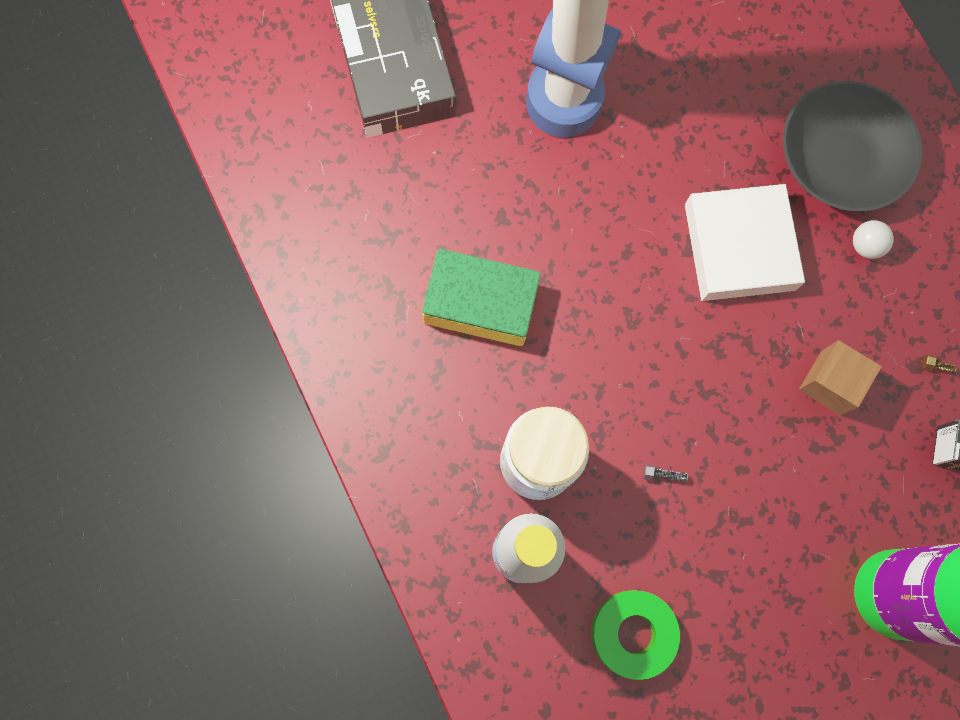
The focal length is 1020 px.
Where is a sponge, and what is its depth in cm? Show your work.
Location: (480, 297)
Endpoints: (428, 285), (532, 309)
Apparent size = sqrt((532 - 428)^2 + (309 - 285)^2) = 107 px
Physical size: about 9.2 cm
Distance from the camera = focal length * physical size / apparent size = 1020 * 9.2 / 107 = 87.7 cm
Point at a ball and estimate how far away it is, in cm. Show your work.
Location: (873, 239)
Endpoints: (859, 253), (887, 225)
Apparent size = sqrt((887 - 859)^2 + (253 - 225)^2) = 40 px
Physical size: about 3.4 cm
Distance from the camera = focal length * physical size / apparent size = 1020 * 3.4 / 40 = 86.7 cm
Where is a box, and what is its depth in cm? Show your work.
Location: (744, 242)
Endpoints: (735, 189), (753, 294)
Apparent size = sqrt((753 - 735)^2 + (294 - 189)^2) = 107 px
Physical size: about 9.8 cm
Distance from the camera = focal length * physical size / apparent size = 1020 * 9.8 / 107 = 93.4 cm
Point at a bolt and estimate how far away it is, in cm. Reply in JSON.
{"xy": [663, 474], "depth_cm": 89.0}
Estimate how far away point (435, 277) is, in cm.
89.1
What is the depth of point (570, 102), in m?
0.925
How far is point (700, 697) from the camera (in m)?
0.859
